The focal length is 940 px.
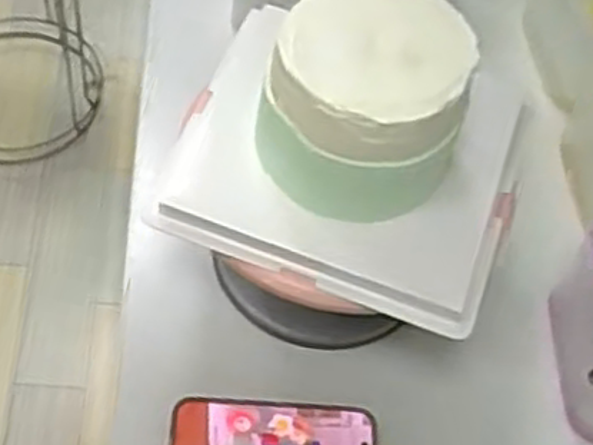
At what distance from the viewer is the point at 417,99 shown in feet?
1.87

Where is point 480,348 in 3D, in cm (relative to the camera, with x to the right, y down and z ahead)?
(14.7, 10.1, 76.9)

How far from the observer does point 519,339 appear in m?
0.78

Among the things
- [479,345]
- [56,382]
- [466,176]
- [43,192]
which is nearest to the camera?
[466,176]

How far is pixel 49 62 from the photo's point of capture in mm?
1853

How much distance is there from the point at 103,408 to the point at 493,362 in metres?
0.88

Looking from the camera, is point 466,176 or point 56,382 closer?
point 466,176

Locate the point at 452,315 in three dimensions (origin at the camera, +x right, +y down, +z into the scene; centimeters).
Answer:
(9.9, 6.0, 61.5)

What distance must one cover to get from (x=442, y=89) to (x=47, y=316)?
1.13m

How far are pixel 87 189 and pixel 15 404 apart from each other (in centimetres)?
42.1

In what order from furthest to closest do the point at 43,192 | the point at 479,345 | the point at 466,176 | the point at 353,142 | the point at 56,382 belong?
the point at 43,192, the point at 56,382, the point at 479,345, the point at 466,176, the point at 353,142

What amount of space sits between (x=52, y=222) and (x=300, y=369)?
3.429 feet

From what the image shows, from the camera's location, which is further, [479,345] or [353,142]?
[479,345]

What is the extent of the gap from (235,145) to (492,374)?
286 millimetres

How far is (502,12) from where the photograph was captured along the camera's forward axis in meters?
1.00

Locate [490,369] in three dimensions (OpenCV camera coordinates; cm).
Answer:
(15.5, 11.8, 76.9)

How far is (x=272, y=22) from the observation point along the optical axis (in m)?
0.73

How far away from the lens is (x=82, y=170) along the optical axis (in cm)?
170.9

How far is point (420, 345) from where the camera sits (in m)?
0.76

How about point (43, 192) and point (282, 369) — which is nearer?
point (282, 369)

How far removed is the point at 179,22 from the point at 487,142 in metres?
0.45

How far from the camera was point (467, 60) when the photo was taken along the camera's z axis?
1.942ft

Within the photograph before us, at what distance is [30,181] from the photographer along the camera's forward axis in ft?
5.59
